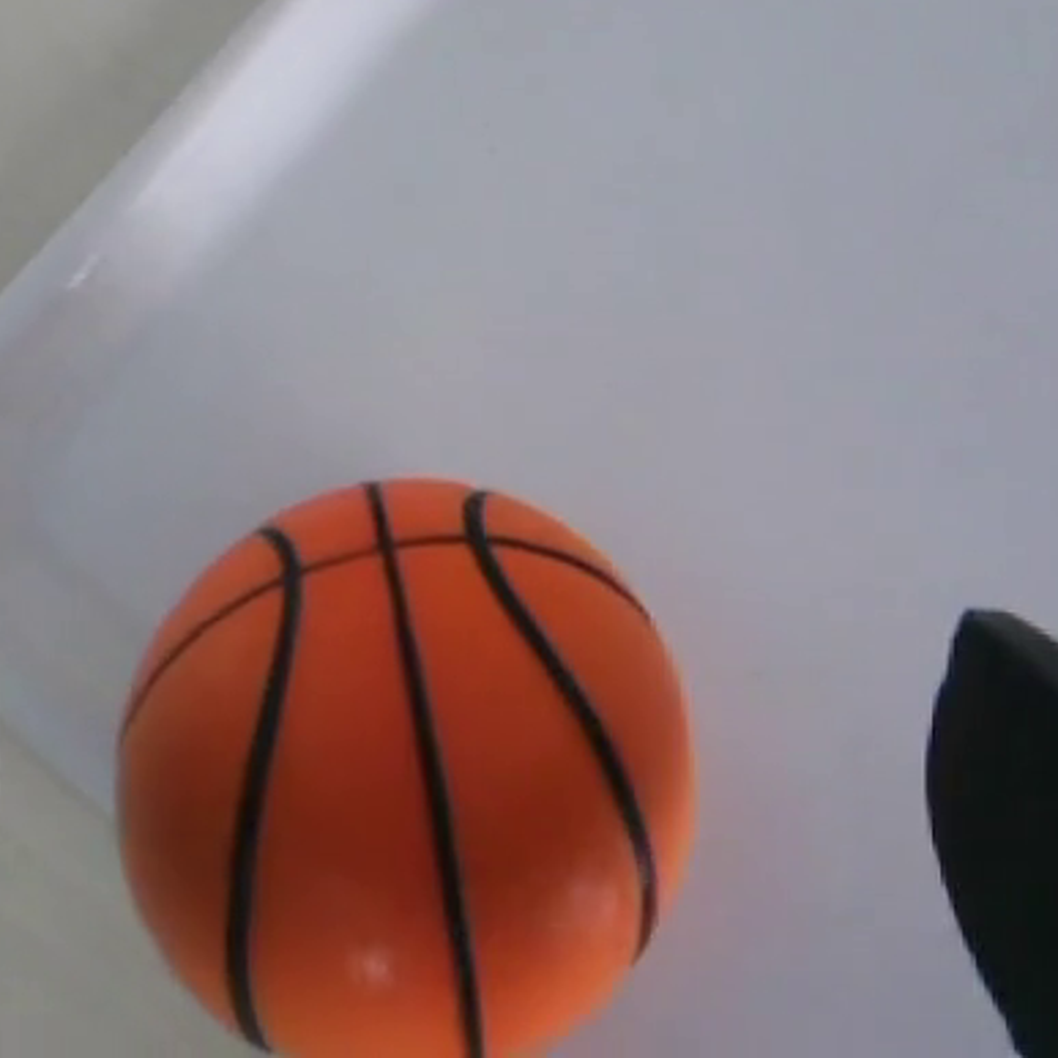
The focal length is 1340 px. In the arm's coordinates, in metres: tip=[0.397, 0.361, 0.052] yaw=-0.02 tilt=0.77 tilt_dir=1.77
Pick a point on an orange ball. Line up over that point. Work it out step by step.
Orange ball: pixel (405, 766)
Where the gripper would land: (471, 704)
Gap right in the picture ≈ -0.005 m
Gap up in the picture ≈ -0.005 m
Picture right, in the arm's axes = (cos(yaw), sin(yaw)) = (cos(-0.02), sin(-0.02)) = (1.000, -0.020)
Picture up, in the arm's axes = (-sin(yaw), cos(yaw)) = (0.020, 1.000)
Move = gap right × picture right + gap up × picture up = -0.005 × (1.000, -0.020) + (-0.005) × (0.020, 1.000) = (-0.005, -0.005) m
New position = tip + move = (0.397, 0.361) + (-0.005, -0.005) = (0.392, 0.356) m
Length of the move = √((-0.005)² + (-0.005)²) = 0.007 m
Lined up already (within 0.02 m)? 0.007 < 0.02, so yes
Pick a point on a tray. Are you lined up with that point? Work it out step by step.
Tray: pixel (919, 187)
Where the gripper would land: (471, 704)
Gap right in the picture ≈ 0.052 m
Gap up in the picture ≈ 0.077 m
Picture right, in the arm's axes = (cos(yaw), sin(yaw)) = (cos(-0.02), sin(-0.02)) = (1.000, -0.020)
Picture up, in the arm's axes = (-sin(yaw), cos(yaw)) = (0.020, 1.000)
Move = gap right × picture right + gap up × picture up = 0.052 × (1.000, -0.020) + 0.077 × (0.020, 1.000) = (0.054, 0.076) m
New position = tip + move = (0.397, 0.361) + (0.054, 0.076) = (0.451, 0.437) m
Length of the move = √(0.054² + 0.076²) = 0.093 m
Lined up (within 0.02 m)? 0.093 ≥ 0.02, so no
